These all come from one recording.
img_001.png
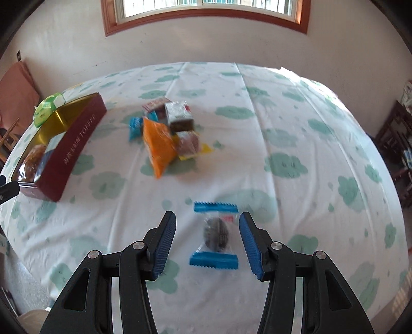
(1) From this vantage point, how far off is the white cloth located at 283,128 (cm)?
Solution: 23.9
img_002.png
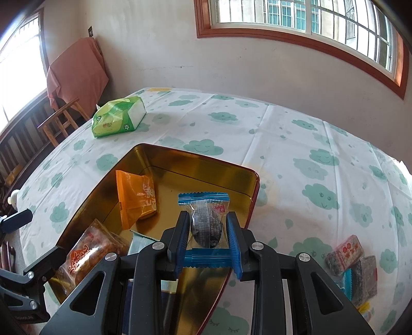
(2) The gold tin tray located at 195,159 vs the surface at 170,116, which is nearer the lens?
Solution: gold tin tray located at 195,159
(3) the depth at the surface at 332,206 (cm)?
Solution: 17.4
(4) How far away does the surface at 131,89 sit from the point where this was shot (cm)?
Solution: 153.2
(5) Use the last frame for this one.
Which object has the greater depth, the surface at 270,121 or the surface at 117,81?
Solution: surface at 117,81
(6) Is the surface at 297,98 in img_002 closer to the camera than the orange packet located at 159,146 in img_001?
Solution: No
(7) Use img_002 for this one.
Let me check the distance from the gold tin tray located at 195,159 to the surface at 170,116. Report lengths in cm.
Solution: 22.6
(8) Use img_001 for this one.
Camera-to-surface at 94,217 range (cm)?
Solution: 15.0
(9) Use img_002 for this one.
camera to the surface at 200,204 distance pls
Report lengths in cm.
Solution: 11.8
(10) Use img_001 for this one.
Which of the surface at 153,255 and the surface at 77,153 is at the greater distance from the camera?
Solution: surface at 77,153
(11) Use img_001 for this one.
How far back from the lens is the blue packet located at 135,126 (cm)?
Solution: 21.0
